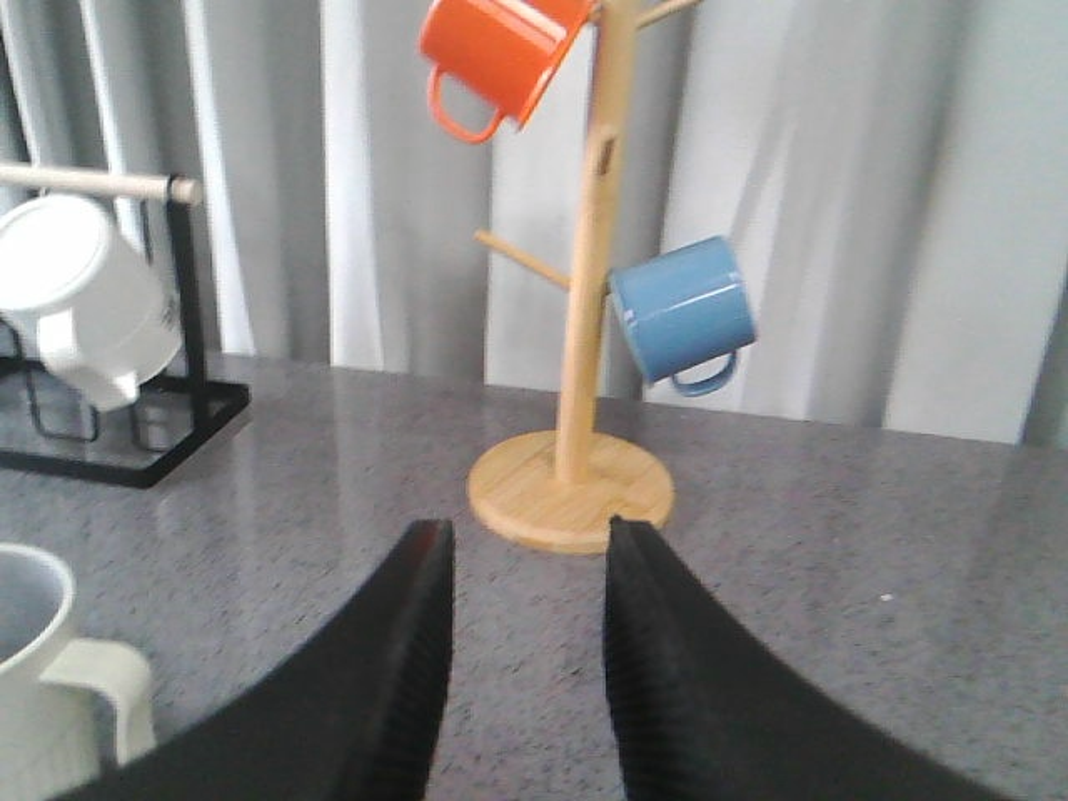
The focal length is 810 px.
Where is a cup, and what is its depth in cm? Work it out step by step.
Position in the image: (680, 304)
Endpoints: (628, 343), (747, 302)
Span in the image = √((747 - 628)² + (343 - 302)²) = 126 px
Real span ≈ 6.8 cm
Depth = focal length × real span / span in the image = 810 × 6.8 / 126 = 43.7 cm
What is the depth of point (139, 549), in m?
0.46
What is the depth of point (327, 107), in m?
0.62
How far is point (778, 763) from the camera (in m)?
0.06
